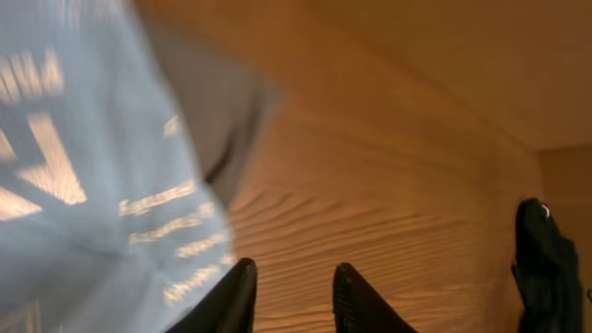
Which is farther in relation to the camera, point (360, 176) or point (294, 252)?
point (360, 176)

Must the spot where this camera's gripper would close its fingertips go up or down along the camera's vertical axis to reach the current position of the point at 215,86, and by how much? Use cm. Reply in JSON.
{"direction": "up", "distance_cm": 11.2}

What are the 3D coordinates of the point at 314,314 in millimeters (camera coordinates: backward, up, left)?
(-329, -162, -18)

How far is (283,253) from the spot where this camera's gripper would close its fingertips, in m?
0.227

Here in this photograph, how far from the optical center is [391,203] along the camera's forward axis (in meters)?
0.444

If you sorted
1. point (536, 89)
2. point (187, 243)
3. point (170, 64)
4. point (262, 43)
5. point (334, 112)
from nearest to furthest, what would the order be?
point (187, 243) → point (170, 64) → point (262, 43) → point (334, 112) → point (536, 89)

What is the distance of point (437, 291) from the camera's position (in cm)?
49.3

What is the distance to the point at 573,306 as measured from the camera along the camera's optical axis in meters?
0.821

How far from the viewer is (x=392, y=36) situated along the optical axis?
443mm

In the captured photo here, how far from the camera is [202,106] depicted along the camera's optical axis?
0.278 m

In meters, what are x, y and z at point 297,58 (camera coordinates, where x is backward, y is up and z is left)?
(-0.361, 0.131, 0.000)

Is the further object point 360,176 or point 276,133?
point 360,176

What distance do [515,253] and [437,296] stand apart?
0.395 meters

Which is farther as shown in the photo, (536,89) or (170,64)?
(536,89)

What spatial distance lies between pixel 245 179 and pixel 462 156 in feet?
1.654

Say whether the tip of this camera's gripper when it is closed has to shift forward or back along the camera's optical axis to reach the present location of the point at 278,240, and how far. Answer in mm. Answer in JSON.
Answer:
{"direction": "forward", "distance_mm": 217}

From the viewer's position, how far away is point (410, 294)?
0.444 m

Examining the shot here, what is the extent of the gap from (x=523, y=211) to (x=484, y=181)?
0.223 meters

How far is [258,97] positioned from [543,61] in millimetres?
476

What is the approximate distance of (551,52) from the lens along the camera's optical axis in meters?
0.453

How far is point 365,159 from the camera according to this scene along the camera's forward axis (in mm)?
418

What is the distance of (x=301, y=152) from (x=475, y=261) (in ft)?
1.565

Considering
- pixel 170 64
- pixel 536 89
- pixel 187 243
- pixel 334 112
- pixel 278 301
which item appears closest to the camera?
pixel 187 243

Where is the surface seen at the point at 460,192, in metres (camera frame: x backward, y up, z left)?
(-0.589, -0.050, -0.321)

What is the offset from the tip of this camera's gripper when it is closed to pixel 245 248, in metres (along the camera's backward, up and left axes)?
(-0.192, -0.044, 0.049)

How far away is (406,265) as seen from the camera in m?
0.448

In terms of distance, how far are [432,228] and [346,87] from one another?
28.5 cm
